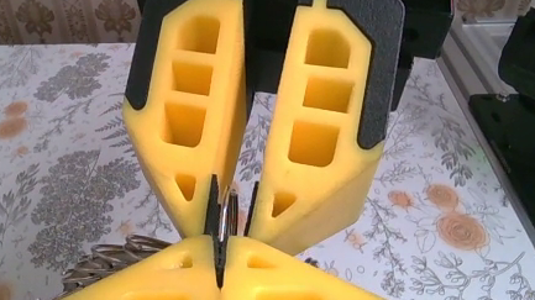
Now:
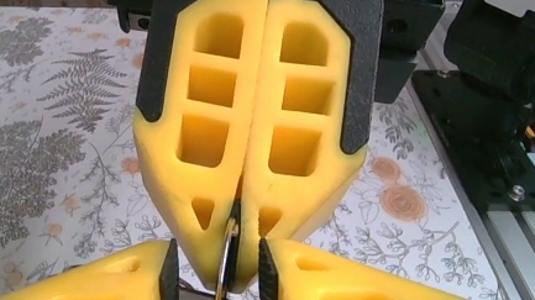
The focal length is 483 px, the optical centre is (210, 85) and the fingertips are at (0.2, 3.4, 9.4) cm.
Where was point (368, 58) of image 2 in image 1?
[388, 61]
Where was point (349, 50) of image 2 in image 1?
[369, 53]
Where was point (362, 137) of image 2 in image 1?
[379, 134]
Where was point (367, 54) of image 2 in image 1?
[387, 58]
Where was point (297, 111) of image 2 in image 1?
[317, 108]
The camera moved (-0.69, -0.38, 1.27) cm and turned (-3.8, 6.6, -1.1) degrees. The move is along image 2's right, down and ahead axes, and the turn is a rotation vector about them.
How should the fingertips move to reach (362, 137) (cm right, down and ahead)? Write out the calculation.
Same point in image 1: (379, 134)
Lens distortion: small
Corrected for the turn = (379, 134) rotated by (3.8, -6.6, 1.1) degrees = (317, 103)
Parallax in x = 317 - 362 = -45 px
Pixels from centre = 317 - 210 = 107 px
Depth = (focal length · move right - pixels from centre · move ahead) / parallax = (483 · (-0.69) - 107 · 1.27) / (-45) = (-333.27 - 135.89) / (-45) = -469.16 / (-45) = 10.4 cm
Right of the camera = (x - centre x) · depth / focal length = (362 - 210) · 10.4 / 483 = 3.3 cm
Down from the camera = (y - centre y) · depth / focal length = (137 - 85) · 10.4 / 483 = 1.1 cm
From the fingertips = (right, down, depth) - fingertips = (3.3, 1.1, 10.4) - (0.2, 3.4, 9.4) = (3.1, -2.3, 1.0) cm
Between the fingers? no
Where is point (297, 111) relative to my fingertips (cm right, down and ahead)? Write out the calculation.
Same point in image 1: (317, 108)
Lens distortion: small
Corrected for the turn = (317, 108) rotated by (3.8, -6.6, 1.1) degrees = (260, 77)
Parallax in x = 260 - 297 = -37 px
Pixels from centre = 260 - 210 = 50 px
Depth = (focal length · move right - pixels from centre · move ahead) / parallax = (483 · (-0.69) - 50 · 1.27) / (-37) = (-333.27 - 63.5) / (-37) = -396.77 / (-37) = 10.7 cm
Right of the camera = (x - centre x) · depth / focal length = (297 - 210) · 10.7 / 483 = 1.9 cm
Down from the camera = (y - centre y) · depth / focal length = (111 - 85) · 10.7 / 483 = 0.6 cm
From the fingertips = (right, down, depth) - fingertips = (1.9, 0.6, 10.7) - (0.2, 3.4, 9.4) = (1.7, -2.8, 1.3) cm
Between the fingers? no
